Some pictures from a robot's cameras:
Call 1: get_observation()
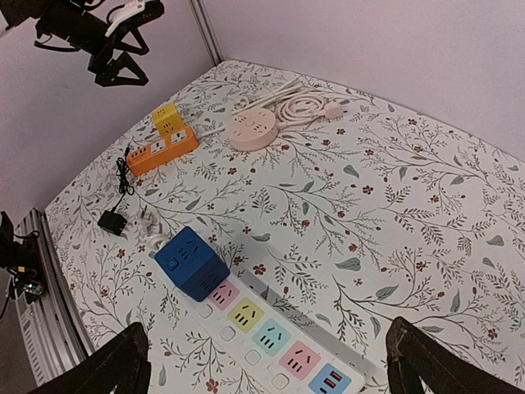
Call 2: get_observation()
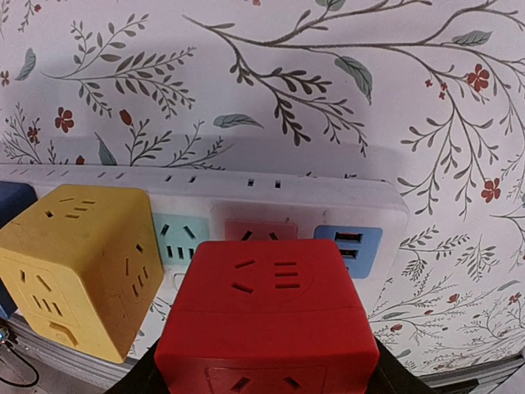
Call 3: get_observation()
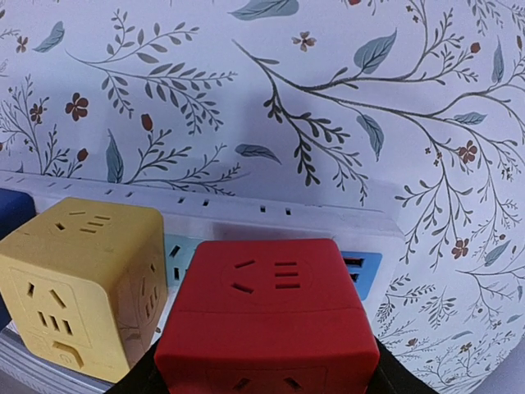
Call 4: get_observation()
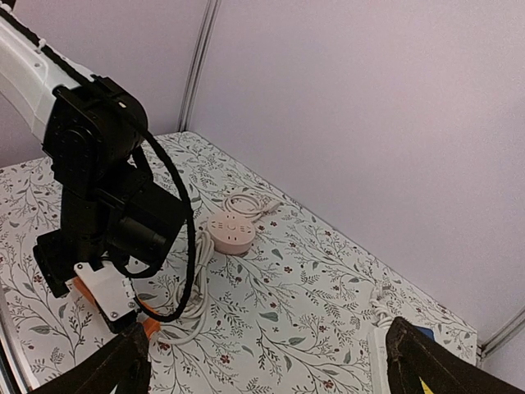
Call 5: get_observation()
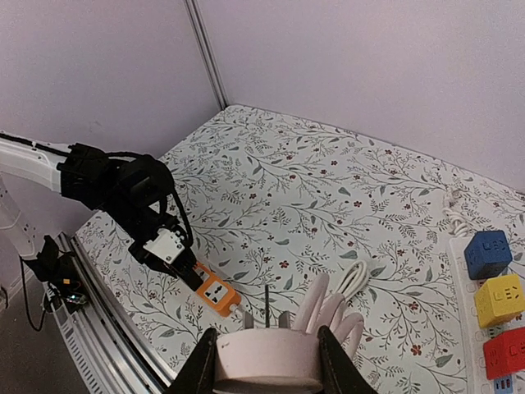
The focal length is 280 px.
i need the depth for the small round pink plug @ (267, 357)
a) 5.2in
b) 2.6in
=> b
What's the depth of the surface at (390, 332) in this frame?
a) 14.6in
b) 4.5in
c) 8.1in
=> a
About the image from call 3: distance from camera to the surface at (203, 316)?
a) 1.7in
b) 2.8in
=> b
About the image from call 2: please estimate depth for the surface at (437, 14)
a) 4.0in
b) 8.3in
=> a
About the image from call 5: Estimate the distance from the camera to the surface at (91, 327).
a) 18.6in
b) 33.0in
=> a
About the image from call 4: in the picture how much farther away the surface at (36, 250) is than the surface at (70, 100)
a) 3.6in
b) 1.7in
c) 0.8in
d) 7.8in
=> a
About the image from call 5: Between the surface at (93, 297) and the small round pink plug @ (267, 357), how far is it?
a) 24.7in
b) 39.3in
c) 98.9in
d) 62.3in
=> a
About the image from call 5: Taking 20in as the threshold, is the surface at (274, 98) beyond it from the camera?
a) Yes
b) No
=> a
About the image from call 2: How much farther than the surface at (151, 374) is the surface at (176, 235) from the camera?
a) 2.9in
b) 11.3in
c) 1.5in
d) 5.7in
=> a
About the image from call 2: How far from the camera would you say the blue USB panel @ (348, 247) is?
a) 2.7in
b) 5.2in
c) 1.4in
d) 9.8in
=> b
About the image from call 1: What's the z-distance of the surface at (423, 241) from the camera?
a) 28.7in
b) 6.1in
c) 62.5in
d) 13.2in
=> d
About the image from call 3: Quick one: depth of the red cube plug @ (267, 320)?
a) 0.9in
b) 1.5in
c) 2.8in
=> c
